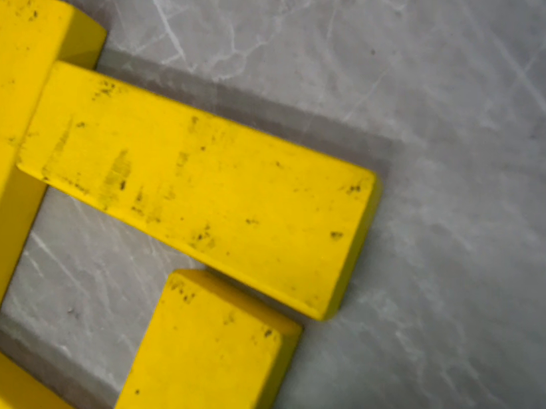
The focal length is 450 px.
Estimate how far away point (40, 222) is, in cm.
13.3
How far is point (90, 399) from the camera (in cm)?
11.9
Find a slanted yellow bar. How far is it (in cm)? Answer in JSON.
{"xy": [265, 207], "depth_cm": 9.4}
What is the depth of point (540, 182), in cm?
9.1
